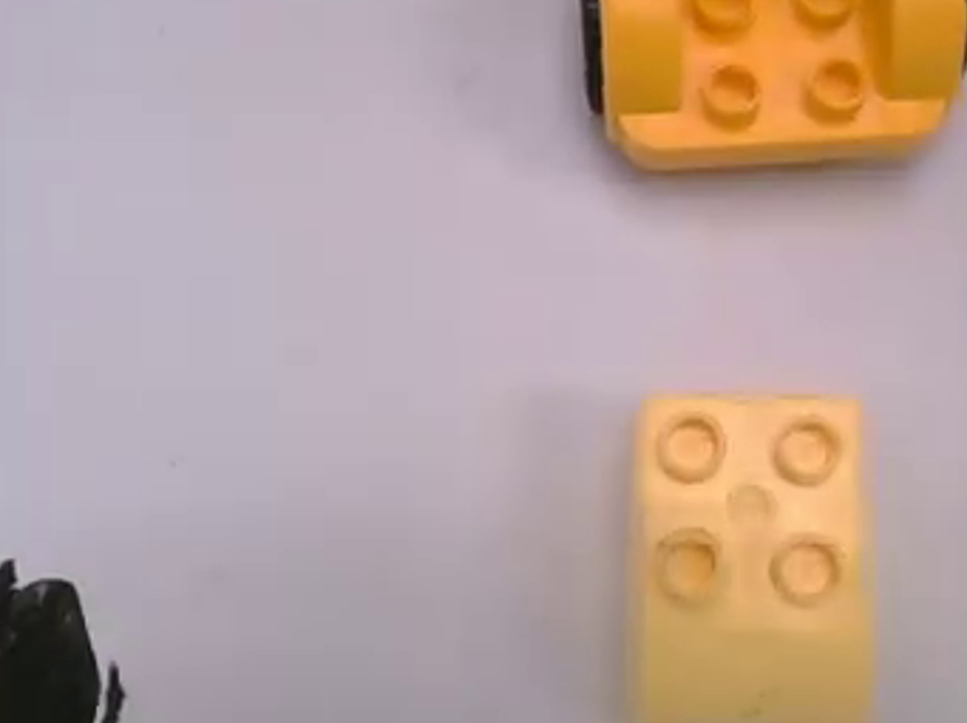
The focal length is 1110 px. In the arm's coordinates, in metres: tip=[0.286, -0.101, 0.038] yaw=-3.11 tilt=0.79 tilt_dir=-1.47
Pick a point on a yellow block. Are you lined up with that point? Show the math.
Yellow block: pixel (752, 642)
Spot straight below the gripper: (657, 634)
Error right in the image ≈ 0.013 m
Error up in the image ≈ 0.000 m
Image right, in the arm's axes = (cos(yaw), sin(yaw)) = (cos(-3.11), sin(-3.11)) = (-1.000, -0.032)
Image up, in the arm's axes = (-sin(yaw), cos(yaw)) = (0.032, -1.000)
Move = error right × image right + error up × image up = 0.013 × (-1.000, -0.032) + 0.000 × (0.032, -1.000) = (-0.013, 0.000) m
Goal = tip + move = (0.286, -0.101) + (-0.013, 0.000) = (0.273, -0.101) m
Length of the move = √((-0.013)² + 0.000²) = 0.013 m
Lined up (within 0.02 m)? 0.013 < 0.02, so yes
